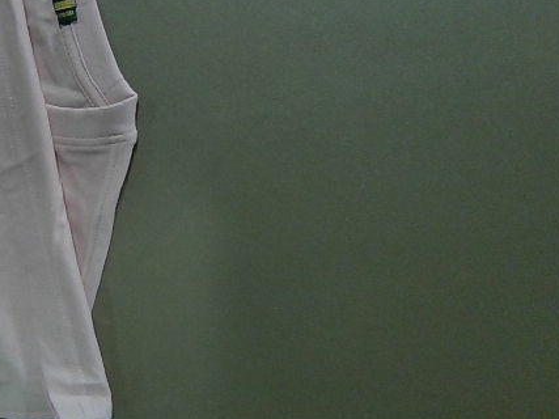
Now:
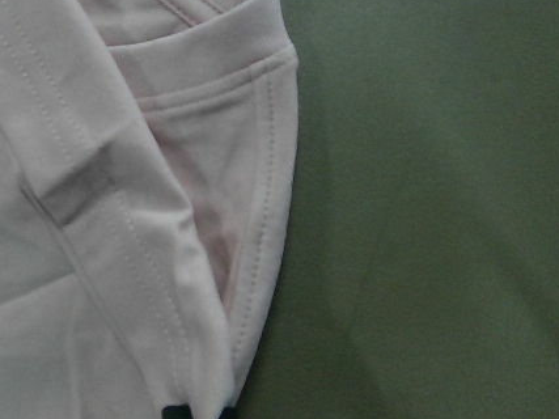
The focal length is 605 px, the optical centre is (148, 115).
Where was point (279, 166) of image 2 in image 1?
[111, 192]
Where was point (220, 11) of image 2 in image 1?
[106, 102]
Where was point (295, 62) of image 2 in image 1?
[133, 141]
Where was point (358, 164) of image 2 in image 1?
[150, 202]
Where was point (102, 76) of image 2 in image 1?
[40, 120]
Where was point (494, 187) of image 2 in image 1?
[211, 235]
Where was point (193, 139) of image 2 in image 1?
[77, 164]
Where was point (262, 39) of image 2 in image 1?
[120, 125]
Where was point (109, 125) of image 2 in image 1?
[37, 146]
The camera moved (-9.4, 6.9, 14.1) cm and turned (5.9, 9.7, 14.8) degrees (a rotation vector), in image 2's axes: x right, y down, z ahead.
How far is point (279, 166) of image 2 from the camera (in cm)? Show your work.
In image 1: (111, 192)
Lens distortion: small
Without the rotation = (111, 192) rotated by (-5.9, -9.7, -14.8) degrees = (36, 279)
Shift in x = 36 - 279 = -243 px
Pixels from centre = 36 - 148 = -112 px
Depth = (focal length × move right - pixels from centre × move ahead) / shift = (605 × (-9.4) - (-112) × 14.1) / (-243) = (-5687 - (-1579.2)) / (-243) = -4107.8 / (-243) = 16.9 cm
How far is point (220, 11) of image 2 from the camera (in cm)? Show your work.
In image 1: (106, 102)
Lens distortion: small
Without the rotation = (106, 102) rotated by (-5.9, -9.7, -14.8) degrees = (8, 189)
Shift in x = 8 - 220 = -212 px
Pixels from centre = 8 - 148 = -140 px
Depth = (focal length × move right - pixels from centre × move ahead) / shift = (605 × (-9.4) - (-140) × 14.1) / (-212) = (-5687 - (-1974)) / (-212) = -3713 / (-212) = 17.5 cm
